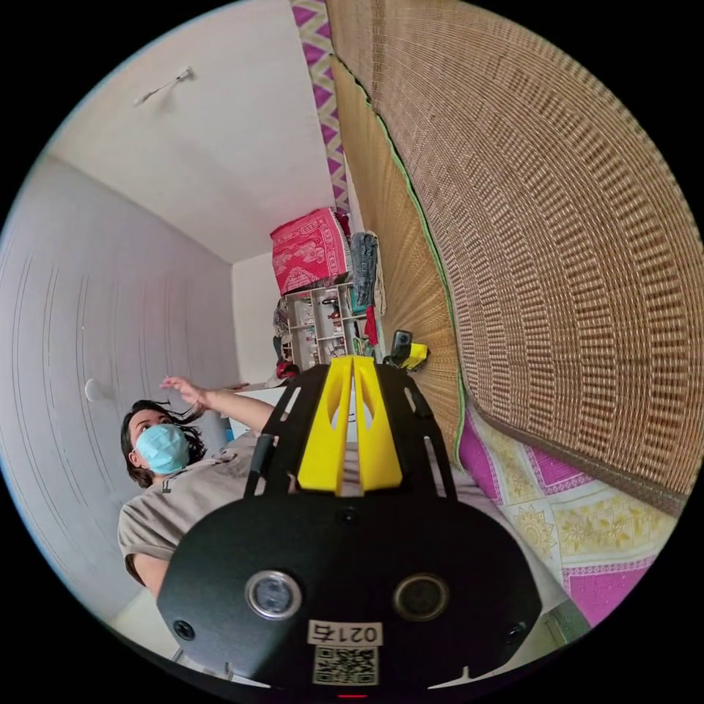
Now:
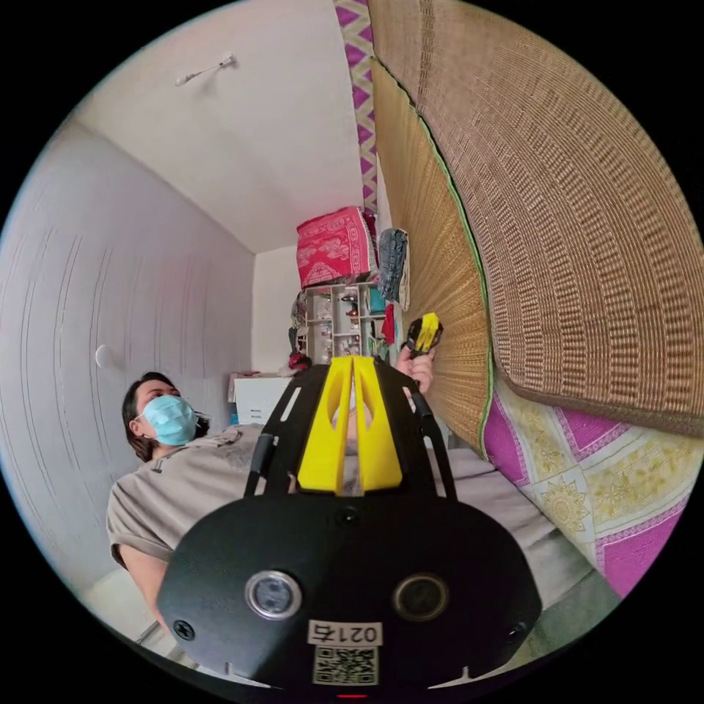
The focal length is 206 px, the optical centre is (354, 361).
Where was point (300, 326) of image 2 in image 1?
[283, 334]
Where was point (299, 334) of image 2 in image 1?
[284, 342]
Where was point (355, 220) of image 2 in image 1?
[328, 221]
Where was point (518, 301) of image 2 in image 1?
[484, 324]
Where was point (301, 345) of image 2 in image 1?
[286, 352]
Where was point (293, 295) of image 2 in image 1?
[273, 303]
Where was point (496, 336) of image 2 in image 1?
[463, 357]
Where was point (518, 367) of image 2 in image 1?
[486, 393]
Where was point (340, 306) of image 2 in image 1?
[321, 310]
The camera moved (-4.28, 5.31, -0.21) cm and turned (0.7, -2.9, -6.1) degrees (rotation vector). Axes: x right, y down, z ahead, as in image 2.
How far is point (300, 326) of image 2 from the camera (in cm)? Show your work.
Same point in image 1: (283, 334)
Lens distortion: small
With the camera's turn undone = (283, 334) rotated by (-0.7, 2.9, 6.1) degrees = (298, 330)
Shift in y = 330 - 326 = 4 px, too small to triangulate
Estimated depth ≈ 328.4 cm
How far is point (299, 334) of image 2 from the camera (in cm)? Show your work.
Same point in image 1: (284, 342)
Lens distortion: small
With the camera's turn undone = (284, 342) rotated by (-0.7, 2.9, 6.1) degrees = (298, 338)
Shift in y = 338 - 334 = 4 px, too small to triangulate
Estimated depth ≈ 330.8 cm
